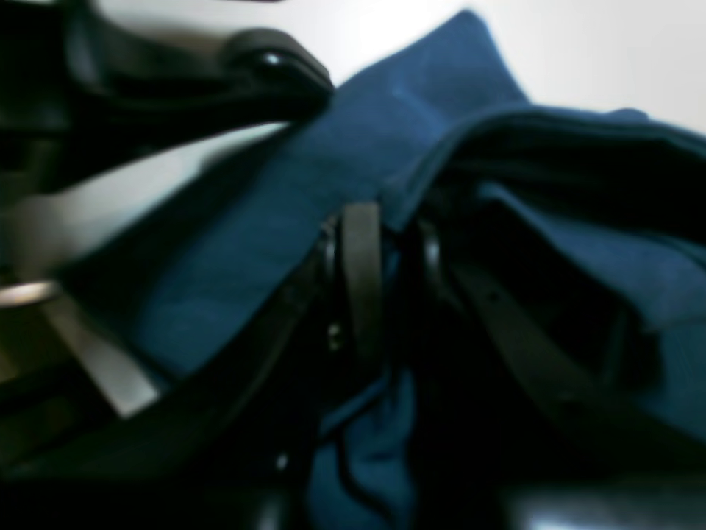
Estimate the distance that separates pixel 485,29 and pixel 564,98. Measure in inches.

1.9 in.

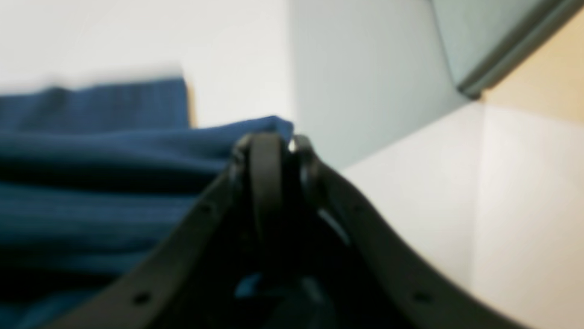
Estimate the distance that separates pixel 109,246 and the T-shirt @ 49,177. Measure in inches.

1.8 in.

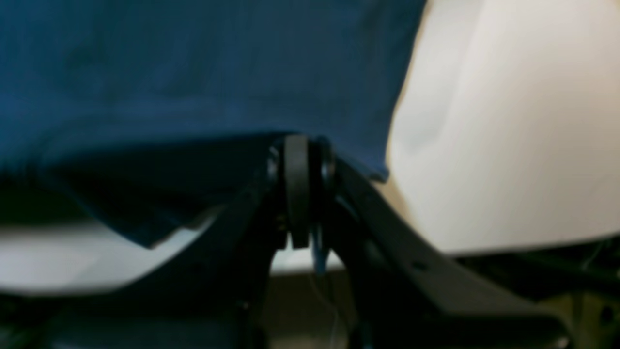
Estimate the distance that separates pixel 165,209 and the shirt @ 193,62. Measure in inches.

3.8 in.

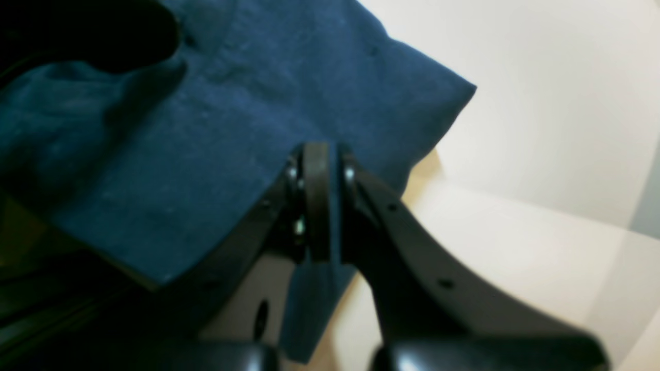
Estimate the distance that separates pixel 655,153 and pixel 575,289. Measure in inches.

6.9 in.

